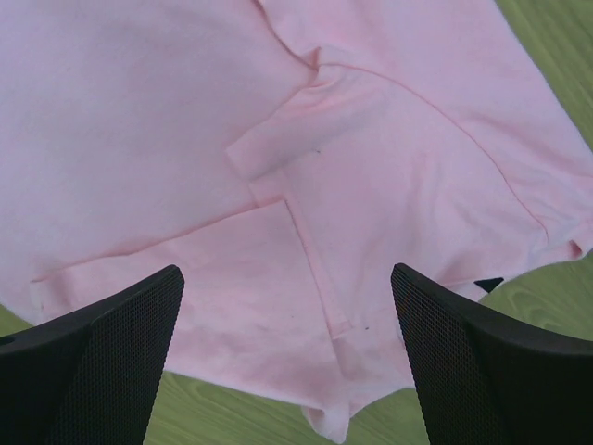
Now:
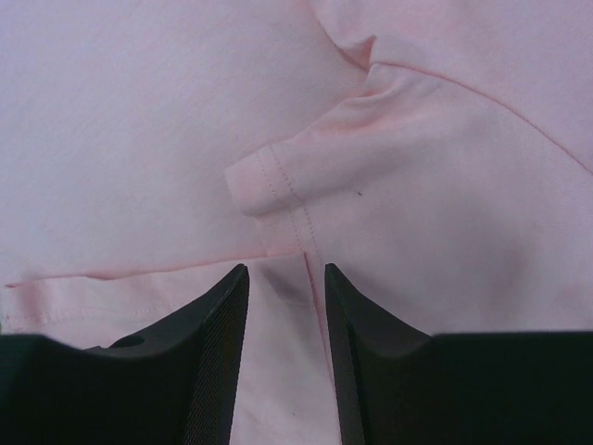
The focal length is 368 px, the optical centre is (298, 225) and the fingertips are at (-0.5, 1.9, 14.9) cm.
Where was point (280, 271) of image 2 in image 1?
[270, 215]
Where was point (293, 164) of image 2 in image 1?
[275, 138]
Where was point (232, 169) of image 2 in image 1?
[231, 148]
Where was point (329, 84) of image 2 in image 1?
[289, 80]
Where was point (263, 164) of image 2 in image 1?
[255, 141]
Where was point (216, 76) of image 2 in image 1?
[201, 80]
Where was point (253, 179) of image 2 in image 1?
[250, 153]
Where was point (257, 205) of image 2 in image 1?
[257, 171]
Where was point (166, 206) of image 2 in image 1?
[172, 185]
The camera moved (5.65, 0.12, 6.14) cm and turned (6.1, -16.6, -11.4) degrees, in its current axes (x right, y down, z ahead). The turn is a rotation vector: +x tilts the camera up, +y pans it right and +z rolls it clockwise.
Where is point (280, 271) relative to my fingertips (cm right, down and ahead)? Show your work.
Match in image 1: (270, 215)
Lens distortion: small
With the camera's turn undone = (270, 215) rotated by (-6.1, 16.6, 11.4) degrees = (376, 260)
Parallax in x = 376 − 280 = 96 px
Pixels from centre = 376 − 298 = 78 px
Depth = (focal length × move right − pixels from centre × move ahead) ÷ parallax = (368 × 5.65 − 78 × 6.14) ÷ 96 = (2079.2 − 478.92) ÷ 96 = 1600.28 ÷ 96 = 16.7 cm
Right of the camera = (x − centre x) × depth ÷ focal length = (280 − 298) × 16.7 ÷ 368 = -0.8 cm
Down from the camera = (y − centre y) × depth ÷ focal length = (271 − 225) × 16.7 ÷ 368 = 2.1 cm
Offset = (right, down, depth) − fingertips = (-0.8, 2.1, 16.7) − (-0.5, 1.9, 14.9) = (-0.3, 0.2, 1.8) cm
Between the fingers? maybe
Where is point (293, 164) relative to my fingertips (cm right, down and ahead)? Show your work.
Match in image 1: (275, 138)
Lens distortion: small
With the camera's turn undone = (275, 138) rotated by (-6.1, 16.6, 11.4) degrees = (396, 184)
Parallax in x = 396 − 293 = 103 px
Pixels from centre = 396 − 298 = 98 px
Depth = (focal length × move right − pixels from centre × move ahead) ÷ parallax = (368 × 5.65 − 98 × 6.14) ÷ 103 = (2079.2 − 601.72) ÷ 103 = 1477.48 ÷ 103 = 14.3 cm
Right of the camera = (x − centre x) × depth ÷ focal length = (293 − 298) × 14.3 ÷ 368 = -0.2 cm
Down from the camera = (y − centre y) × depth ÷ focal length = (164 − 225) × 14.3 ÷ 368 = -2.4 cm
Offset = (right, down, depth) − fingertips = (-0.2, -2.4, 14.3) − (-0.5, 1.9, 14.9) = (0.3, -4.3, -0.6) cm
Between the fingers? no
